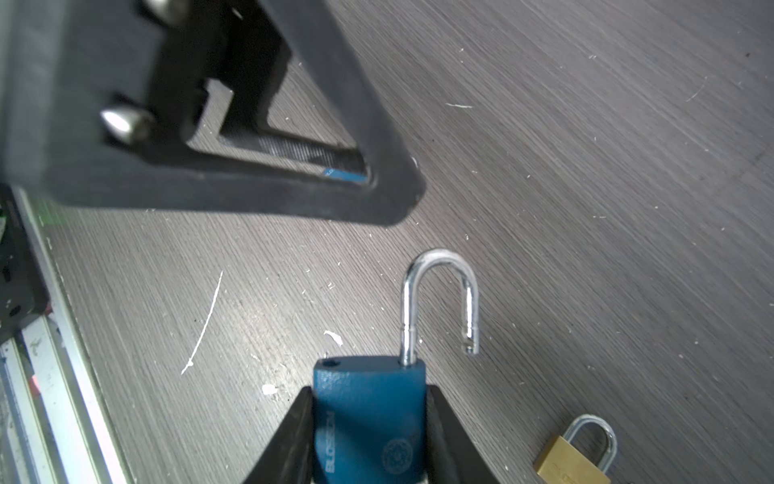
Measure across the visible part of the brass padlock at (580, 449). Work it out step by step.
True size ~ 4.8 cm
Edges: (544, 449), (617, 449)
Apparent size = 617 - 544 = 73 px
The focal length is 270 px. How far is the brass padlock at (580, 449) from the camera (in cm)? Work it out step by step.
Distance from the camera = focal length * true size / apparent size = 270 * 4.8 / 73 = 17.8 cm
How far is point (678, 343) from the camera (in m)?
0.187
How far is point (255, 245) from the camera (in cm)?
23.3
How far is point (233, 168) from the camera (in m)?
0.065
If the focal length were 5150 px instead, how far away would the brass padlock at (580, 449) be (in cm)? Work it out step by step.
Distance from the camera = focal length * true size / apparent size = 5150 * 4.8 / 73 = 338.6 cm
